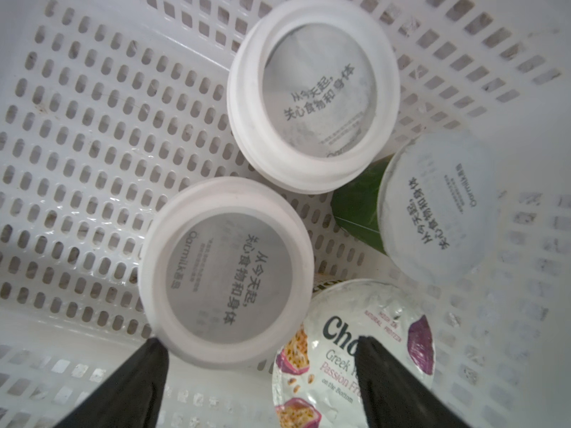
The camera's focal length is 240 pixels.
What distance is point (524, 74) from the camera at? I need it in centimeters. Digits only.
11.9
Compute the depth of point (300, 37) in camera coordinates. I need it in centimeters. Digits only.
9.5
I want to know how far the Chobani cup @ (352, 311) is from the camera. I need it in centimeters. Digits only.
13.0
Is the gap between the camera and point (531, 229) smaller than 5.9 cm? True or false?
False.
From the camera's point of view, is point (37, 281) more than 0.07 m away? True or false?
True.
